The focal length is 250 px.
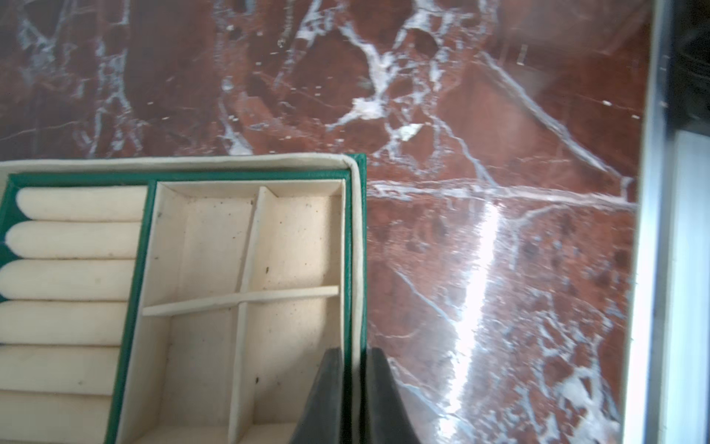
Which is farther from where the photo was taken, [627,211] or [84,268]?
[627,211]

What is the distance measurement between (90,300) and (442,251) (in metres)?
0.172

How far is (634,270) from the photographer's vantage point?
148mm

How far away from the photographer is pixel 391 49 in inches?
7.39

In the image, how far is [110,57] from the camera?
0.197 meters

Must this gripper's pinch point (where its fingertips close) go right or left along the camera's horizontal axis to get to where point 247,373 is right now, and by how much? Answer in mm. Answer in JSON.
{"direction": "left", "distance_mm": 41}

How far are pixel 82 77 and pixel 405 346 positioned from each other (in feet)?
0.992

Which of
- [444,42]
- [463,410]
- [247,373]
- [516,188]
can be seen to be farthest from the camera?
[444,42]

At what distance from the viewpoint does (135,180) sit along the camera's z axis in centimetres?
10.8

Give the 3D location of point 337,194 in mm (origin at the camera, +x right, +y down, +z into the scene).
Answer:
(-7, -11, 112)

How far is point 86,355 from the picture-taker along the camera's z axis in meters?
0.097

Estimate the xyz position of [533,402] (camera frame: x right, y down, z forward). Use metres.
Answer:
(0.099, 0.094, 0.137)

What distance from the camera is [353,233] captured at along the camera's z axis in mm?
97

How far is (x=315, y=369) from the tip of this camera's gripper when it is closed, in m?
0.017

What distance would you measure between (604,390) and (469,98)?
182 mm

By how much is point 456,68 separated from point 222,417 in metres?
0.233

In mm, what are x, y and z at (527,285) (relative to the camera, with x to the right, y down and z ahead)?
(104, 36, 149)

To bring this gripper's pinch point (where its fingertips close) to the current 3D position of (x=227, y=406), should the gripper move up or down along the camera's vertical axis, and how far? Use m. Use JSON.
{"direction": "down", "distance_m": 0.018}

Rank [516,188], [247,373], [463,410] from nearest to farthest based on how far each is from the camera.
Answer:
[247,373] < [463,410] < [516,188]

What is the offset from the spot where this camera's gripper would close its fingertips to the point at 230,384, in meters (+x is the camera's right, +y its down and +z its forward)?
(-0.049, 0.010, 0.003)

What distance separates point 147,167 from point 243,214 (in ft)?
0.142

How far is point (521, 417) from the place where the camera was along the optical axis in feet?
0.446

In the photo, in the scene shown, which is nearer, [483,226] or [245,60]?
[483,226]

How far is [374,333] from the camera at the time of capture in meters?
0.148

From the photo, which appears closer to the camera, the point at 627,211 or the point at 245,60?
the point at 627,211

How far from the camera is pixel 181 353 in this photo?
0.102m

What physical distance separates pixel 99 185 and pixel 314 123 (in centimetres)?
12.0
